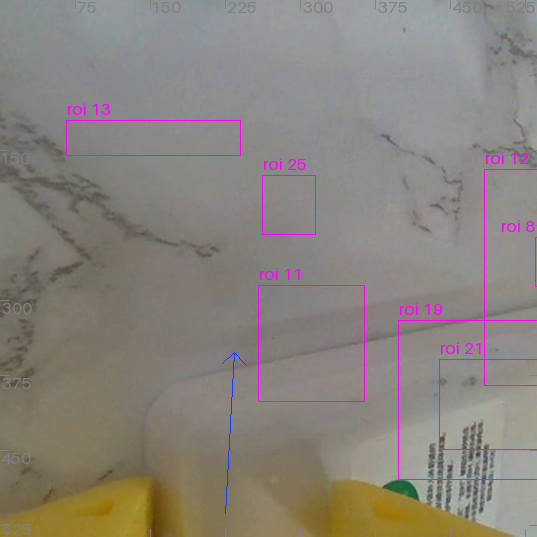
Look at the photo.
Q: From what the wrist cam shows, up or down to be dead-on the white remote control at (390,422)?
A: up
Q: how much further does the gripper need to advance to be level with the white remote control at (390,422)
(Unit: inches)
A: 0.3
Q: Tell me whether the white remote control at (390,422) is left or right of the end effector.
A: right
